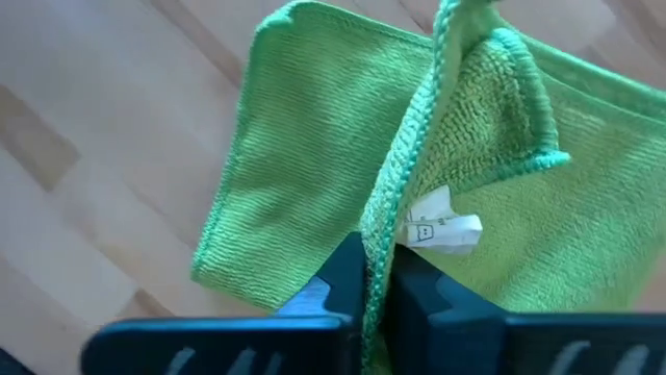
camera distance difference the spot at pixel column 186, row 142 vs the spot at pixel column 357, row 22	24 mm
sensor-to-spot at pixel column 71, row 142 distance	182 mm
deeper object, the spot at pixel column 615, row 217 vs the spot at pixel column 161, row 260	the spot at pixel column 161, row 260
nearer of the spot at pixel column 173, row 148 and the spot at pixel column 398, row 53	the spot at pixel column 398, row 53
straight-line distance the spot at pixel column 161, row 260 to the spot at pixel column 615, row 217	235 mm
range the spot at pixel column 398, row 53 to the spot at pixel column 186, row 142	116 mm
